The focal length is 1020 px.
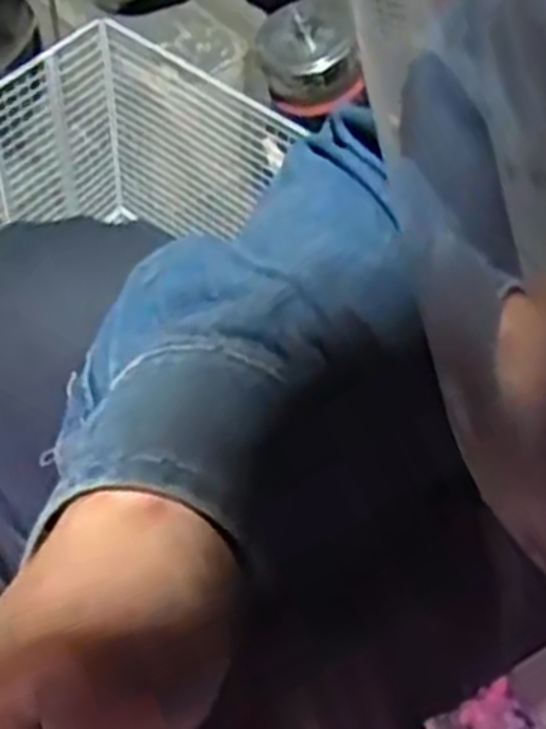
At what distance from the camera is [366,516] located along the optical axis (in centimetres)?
32.5

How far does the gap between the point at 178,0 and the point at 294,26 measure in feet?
0.780

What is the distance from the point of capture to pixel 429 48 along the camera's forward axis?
2.715 feet

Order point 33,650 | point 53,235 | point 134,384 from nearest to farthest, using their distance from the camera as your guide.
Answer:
point 33,650 → point 134,384 → point 53,235

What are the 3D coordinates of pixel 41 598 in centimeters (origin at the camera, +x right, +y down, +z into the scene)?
(-5.5, 5.5, 24.6)

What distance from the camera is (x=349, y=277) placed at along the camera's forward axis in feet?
1.125

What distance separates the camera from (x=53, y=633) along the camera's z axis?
238 millimetres

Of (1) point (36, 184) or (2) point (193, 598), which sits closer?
(2) point (193, 598)

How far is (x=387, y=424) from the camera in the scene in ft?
1.116

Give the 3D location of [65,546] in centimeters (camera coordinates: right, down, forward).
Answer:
(-5.2, 4.5, 25.9)

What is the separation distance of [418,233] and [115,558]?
0.561ft

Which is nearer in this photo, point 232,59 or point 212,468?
point 212,468

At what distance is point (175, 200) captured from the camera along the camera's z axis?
3.324 ft

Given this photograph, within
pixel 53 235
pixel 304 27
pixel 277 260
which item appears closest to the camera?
pixel 277 260

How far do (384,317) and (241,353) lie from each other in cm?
5.8

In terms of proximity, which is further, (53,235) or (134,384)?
(53,235)

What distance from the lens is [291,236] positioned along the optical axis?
365 millimetres

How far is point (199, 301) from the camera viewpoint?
0.337m

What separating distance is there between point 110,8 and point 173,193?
0.198 meters

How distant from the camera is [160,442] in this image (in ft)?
0.907

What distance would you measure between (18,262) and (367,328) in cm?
16.4

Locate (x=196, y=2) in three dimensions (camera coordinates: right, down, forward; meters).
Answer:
(-0.076, -0.361, 0.991)

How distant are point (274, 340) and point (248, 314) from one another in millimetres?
13
